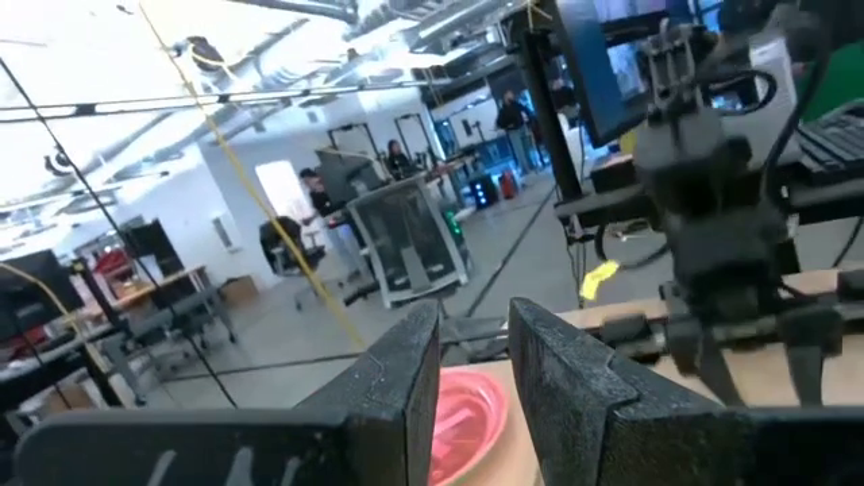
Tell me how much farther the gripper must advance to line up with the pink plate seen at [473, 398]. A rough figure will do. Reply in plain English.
The gripper's remaining advance to be level with the pink plate seen at [473, 398] is 22 cm.
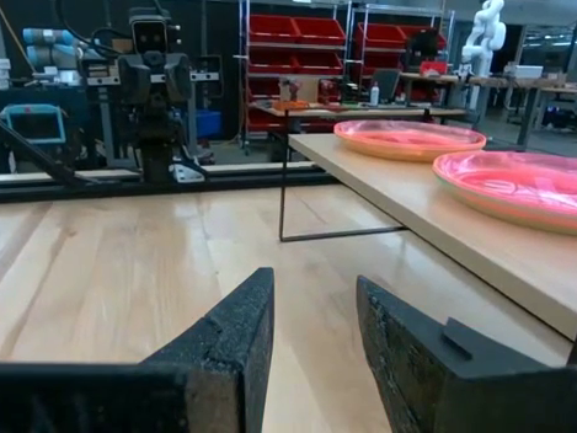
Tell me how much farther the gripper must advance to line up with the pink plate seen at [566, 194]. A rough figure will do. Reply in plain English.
The gripper's remaining advance to be level with the pink plate seen at [566, 194] is 17 cm.
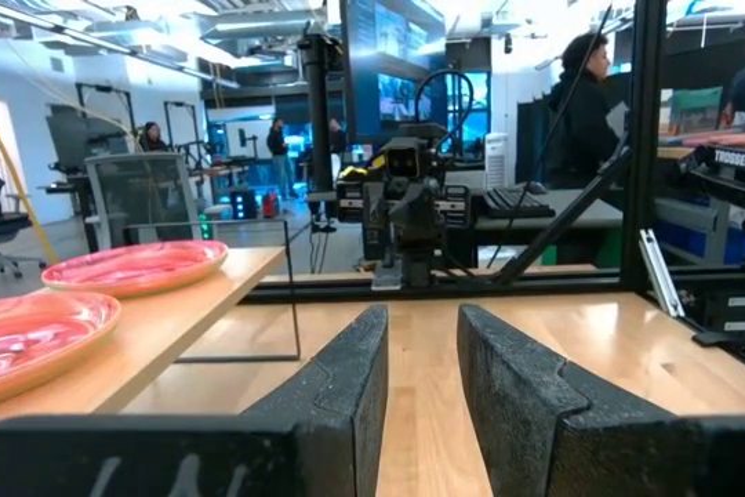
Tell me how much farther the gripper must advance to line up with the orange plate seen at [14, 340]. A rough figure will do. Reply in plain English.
The gripper's remaining advance to be level with the orange plate seen at [14, 340] is 16 cm.
